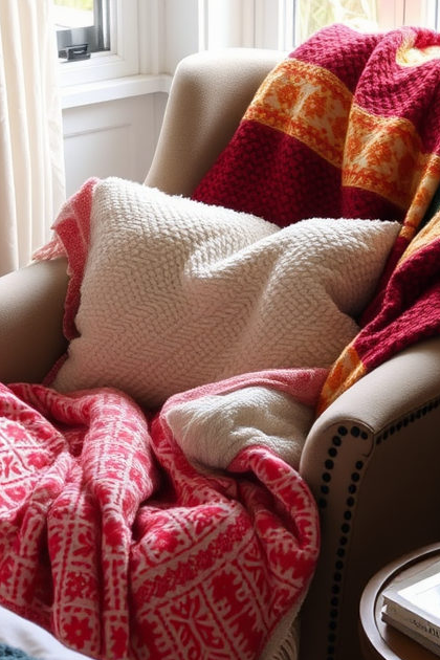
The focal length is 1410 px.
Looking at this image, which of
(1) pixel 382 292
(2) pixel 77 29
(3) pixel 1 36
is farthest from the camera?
(2) pixel 77 29

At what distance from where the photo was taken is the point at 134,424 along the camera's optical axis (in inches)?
90.8

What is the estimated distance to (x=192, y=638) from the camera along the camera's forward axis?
1976 millimetres

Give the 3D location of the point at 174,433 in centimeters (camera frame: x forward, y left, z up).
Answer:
(221, 7, -16)

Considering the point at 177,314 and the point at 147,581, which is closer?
the point at 147,581

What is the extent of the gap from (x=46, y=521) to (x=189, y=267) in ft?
1.91

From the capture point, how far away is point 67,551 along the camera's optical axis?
1990mm

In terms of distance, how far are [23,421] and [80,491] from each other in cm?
31

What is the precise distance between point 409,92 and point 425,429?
717 millimetres

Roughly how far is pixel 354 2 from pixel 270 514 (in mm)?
1518

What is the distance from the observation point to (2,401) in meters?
2.39

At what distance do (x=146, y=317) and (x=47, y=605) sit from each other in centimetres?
58

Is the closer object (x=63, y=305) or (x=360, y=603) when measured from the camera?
(x=360, y=603)

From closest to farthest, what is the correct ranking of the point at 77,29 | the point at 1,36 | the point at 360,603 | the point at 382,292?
the point at 360,603
the point at 382,292
the point at 1,36
the point at 77,29

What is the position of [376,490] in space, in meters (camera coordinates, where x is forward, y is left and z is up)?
(2.03, -0.22, -0.23)

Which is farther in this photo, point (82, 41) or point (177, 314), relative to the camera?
point (82, 41)

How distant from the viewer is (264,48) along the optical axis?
3.36 m

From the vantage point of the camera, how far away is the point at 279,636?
2.01 metres

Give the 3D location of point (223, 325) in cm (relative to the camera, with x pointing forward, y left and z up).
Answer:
(240, -1, 1)

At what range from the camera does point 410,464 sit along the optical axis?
2.08m

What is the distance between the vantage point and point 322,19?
10.6ft

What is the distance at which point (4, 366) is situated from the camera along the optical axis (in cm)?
252

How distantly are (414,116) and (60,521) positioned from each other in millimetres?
987
